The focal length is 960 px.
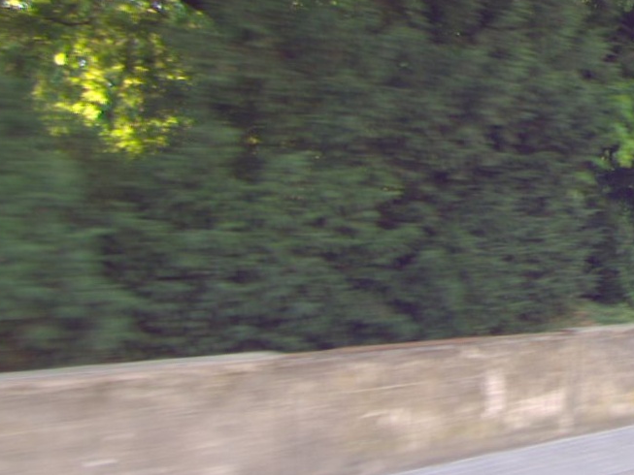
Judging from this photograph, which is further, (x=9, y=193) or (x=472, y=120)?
(x=472, y=120)

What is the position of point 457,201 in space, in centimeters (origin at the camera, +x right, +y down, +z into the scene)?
(124, -31, 852)

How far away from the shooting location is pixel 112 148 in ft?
25.9

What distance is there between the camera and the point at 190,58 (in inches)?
283

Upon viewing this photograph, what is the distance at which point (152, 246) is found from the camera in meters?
6.94

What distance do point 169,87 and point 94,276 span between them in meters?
2.70

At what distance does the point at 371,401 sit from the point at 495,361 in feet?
3.61

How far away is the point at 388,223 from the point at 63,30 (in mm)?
11280

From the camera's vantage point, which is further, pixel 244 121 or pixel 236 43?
pixel 244 121

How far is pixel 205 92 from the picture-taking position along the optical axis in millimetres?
7779

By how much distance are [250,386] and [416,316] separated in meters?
3.26

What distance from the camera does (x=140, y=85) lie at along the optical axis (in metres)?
8.35

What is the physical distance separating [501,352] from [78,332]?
8.81ft

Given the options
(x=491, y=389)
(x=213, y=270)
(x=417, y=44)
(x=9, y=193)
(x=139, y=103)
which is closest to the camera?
(x=9, y=193)

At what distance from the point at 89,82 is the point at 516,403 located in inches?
625

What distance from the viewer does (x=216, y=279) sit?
23.4 ft

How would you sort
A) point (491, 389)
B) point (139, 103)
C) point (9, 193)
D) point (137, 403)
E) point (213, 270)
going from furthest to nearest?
point (139, 103) > point (213, 270) > point (491, 389) > point (9, 193) > point (137, 403)

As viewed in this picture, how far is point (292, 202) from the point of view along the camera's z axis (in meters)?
7.47

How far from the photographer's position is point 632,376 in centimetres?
746

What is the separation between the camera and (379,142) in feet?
26.3

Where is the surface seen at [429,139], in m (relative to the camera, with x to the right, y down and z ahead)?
(0.90, -0.76, 7.78)

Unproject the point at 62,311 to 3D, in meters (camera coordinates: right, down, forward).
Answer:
(-1.40, 0.41, 6.01)
